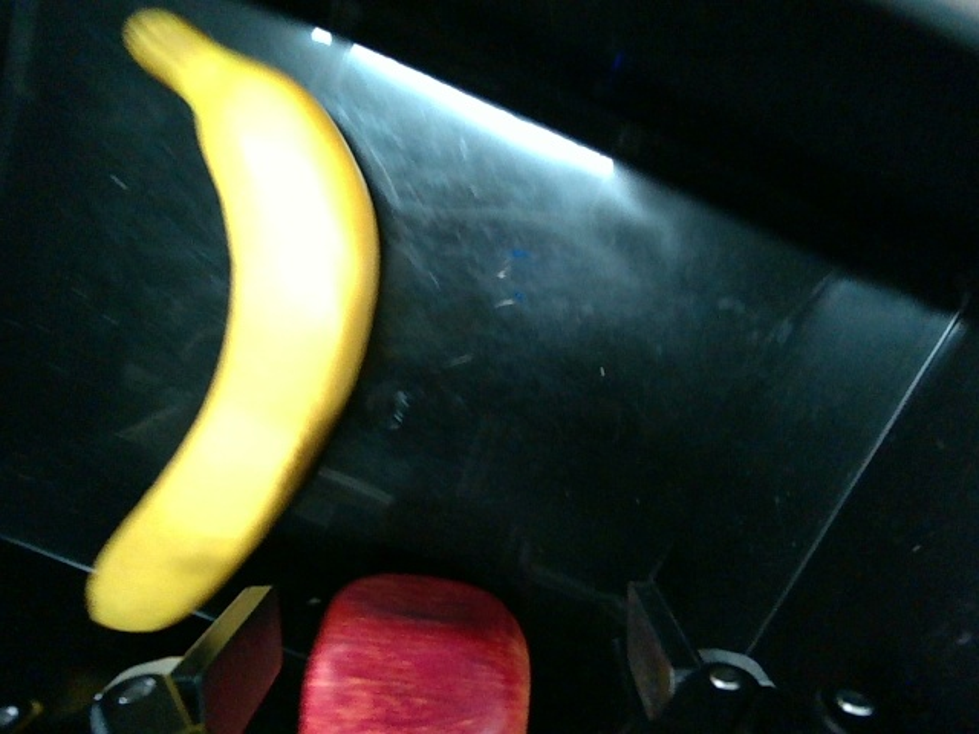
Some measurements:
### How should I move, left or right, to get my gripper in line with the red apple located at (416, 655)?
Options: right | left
left

